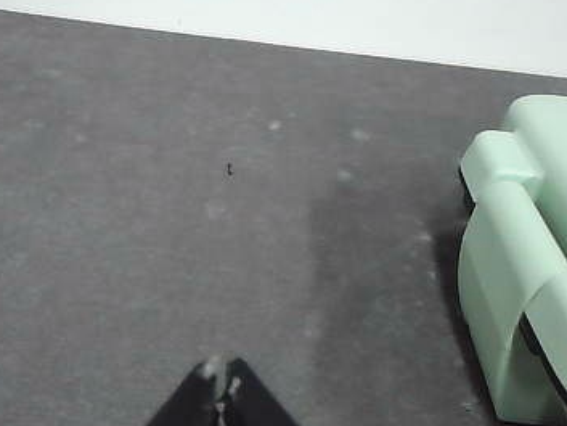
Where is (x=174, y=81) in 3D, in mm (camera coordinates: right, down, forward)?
(-90, -109, 595)

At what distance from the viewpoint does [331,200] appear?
1.489 ft

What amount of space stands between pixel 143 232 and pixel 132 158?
90 mm

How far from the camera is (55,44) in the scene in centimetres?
64.1

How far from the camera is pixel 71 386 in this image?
0.285 metres

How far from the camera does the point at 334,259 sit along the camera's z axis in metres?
0.395

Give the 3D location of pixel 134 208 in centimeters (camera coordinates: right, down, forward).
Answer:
(-8.5, -0.3, 41.1)

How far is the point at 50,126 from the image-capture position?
489 mm

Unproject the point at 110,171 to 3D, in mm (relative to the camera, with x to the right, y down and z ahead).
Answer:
(-108, -26, 445)

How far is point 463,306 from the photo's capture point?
347mm

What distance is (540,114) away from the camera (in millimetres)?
377

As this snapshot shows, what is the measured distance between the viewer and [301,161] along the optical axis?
1.620ft

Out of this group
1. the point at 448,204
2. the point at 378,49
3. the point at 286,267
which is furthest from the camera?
the point at 378,49

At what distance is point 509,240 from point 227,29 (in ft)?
1.549

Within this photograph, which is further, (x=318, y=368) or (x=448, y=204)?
(x=448, y=204)

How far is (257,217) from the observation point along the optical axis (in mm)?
422

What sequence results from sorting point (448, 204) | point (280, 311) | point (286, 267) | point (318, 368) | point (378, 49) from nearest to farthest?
point (318, 368), point (280, 311), point (286, 267), point (448, 204), point (378, 49)

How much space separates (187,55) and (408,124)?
0.705 feet

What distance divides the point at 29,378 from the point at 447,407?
171 millimetres

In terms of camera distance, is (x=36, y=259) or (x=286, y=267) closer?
(x=36, y=259)

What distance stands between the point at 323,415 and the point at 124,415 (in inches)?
3.10

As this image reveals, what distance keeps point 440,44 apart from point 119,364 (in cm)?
52.8
